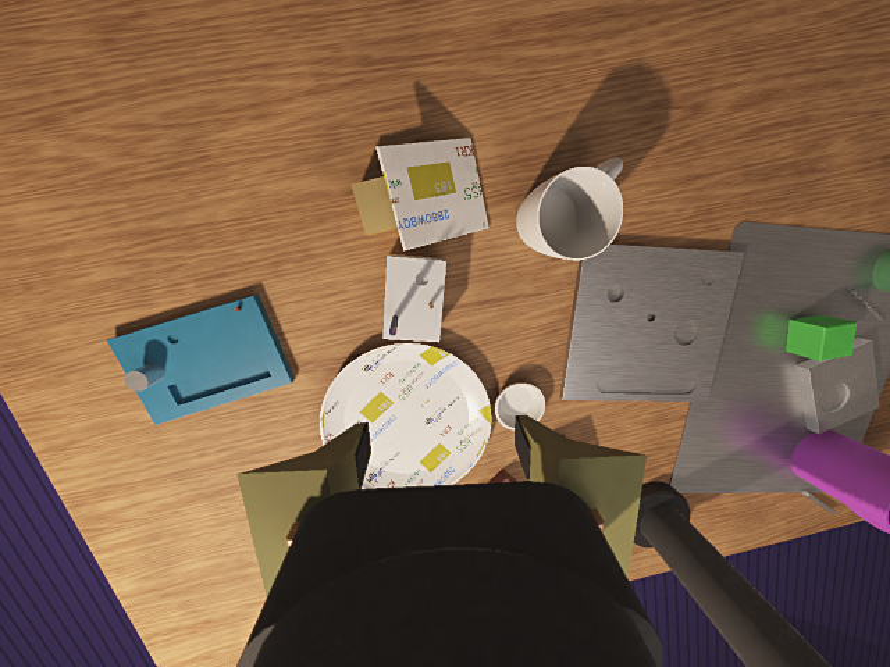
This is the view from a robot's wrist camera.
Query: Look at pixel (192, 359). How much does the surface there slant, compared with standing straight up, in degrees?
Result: 90 degrees.
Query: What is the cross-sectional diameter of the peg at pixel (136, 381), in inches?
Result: 0.8 in.
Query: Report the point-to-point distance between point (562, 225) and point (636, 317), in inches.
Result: 5.4 in.
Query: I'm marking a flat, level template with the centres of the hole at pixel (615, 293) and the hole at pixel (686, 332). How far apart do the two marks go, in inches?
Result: 4.1 in.
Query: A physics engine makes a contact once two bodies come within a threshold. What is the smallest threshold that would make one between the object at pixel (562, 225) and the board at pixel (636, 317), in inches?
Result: 0.6 in.
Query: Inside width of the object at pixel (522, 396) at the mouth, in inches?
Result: 2.1 in.
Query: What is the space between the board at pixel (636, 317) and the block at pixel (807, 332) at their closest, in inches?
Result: 3.5 in.
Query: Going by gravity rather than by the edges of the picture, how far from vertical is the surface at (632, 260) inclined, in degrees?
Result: 90 degrees.
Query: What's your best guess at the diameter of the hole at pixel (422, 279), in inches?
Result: 0.5 in.
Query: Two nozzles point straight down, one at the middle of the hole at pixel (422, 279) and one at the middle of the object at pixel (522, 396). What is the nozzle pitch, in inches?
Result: 7.4 in.
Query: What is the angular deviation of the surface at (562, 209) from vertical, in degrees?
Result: 90 degrees.
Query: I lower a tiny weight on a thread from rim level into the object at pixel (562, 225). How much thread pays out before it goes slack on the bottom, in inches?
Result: 2.9 in.
